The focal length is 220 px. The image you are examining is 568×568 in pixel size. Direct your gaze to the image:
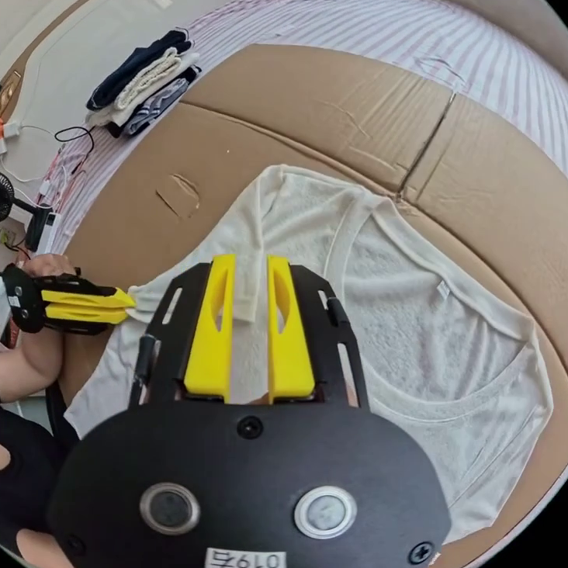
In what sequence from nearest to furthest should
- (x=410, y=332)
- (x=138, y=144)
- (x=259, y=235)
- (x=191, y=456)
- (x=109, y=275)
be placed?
(x=191, y=456) → (x=410, y=332) → (x=259, y=235) → (x=109, y=275) → (x=138, y=144)

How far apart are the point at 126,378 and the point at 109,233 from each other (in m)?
0.337

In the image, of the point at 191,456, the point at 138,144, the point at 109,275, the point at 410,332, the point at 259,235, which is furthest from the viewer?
the point at 138,144

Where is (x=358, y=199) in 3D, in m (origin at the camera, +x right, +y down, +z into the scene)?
(0.099, -0.106, 0.263)

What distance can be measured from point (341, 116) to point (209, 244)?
0.316 metres

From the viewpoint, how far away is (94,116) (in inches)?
19.49

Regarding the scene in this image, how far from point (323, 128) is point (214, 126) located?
0.240 meters

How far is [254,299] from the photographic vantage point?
27.9cm

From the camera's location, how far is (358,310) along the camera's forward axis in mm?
253

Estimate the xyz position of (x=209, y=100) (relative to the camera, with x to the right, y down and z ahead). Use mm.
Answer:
(-168, -461, 407)

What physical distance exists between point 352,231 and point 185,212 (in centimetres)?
28.2

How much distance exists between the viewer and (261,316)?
0.276 metres

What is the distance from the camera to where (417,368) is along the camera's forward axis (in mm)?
229

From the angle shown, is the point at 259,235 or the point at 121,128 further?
the point at 121,128

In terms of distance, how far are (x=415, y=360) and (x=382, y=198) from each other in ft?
0.656

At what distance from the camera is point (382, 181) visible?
0.278 m

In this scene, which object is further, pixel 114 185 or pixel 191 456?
pixel 114 185

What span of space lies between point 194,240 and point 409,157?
364 mm

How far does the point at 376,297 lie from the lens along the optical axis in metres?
0.251

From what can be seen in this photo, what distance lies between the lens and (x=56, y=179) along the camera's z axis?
57.1 cm

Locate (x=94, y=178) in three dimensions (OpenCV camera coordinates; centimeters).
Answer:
(-62.4, -34.7, 49.1)

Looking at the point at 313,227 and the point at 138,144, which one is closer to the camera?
the point at 313,227

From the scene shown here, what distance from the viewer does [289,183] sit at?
0.973ft
